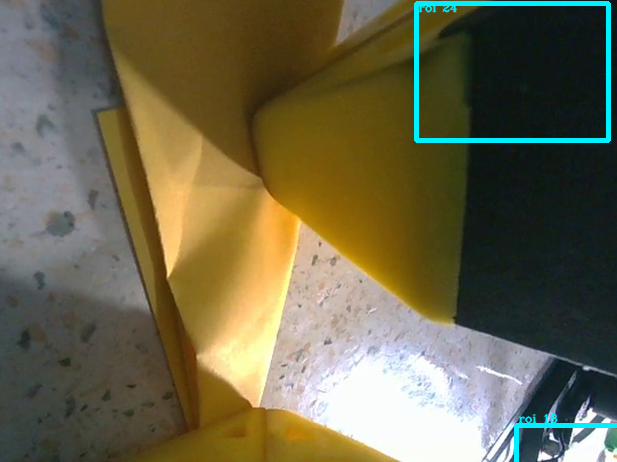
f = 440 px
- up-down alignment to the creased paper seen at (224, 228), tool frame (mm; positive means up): 46
